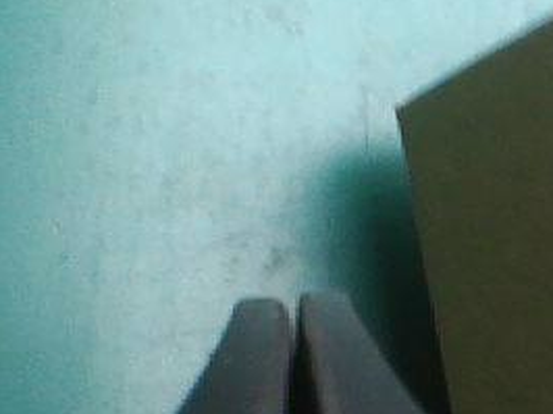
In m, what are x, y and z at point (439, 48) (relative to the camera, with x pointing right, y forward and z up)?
(0.059, 0.366, 0.057)

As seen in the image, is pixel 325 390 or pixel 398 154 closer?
pixel 325 390

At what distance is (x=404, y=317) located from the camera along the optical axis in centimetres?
34.9

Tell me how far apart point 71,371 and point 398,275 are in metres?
0.11

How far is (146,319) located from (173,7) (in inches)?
4.09

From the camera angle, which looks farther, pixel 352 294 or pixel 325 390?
pixel 352 294

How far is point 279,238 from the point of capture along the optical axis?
0.34m

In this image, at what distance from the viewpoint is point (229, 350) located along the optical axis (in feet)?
0.34

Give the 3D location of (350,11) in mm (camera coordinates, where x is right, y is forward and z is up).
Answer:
(26, 360, 69)

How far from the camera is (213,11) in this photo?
0.35m

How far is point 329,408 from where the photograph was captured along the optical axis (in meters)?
0.09

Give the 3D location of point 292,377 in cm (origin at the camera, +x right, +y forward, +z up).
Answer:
(0.1, 10.0, -1.6)

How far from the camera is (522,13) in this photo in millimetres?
377

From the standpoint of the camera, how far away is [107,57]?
33.6 cm

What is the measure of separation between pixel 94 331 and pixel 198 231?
45mm

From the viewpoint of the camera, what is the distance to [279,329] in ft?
0.35

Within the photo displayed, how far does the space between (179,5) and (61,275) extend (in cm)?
9.8

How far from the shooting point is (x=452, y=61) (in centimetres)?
36.7

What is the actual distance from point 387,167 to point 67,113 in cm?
11.0

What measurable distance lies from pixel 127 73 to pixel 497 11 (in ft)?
0.46
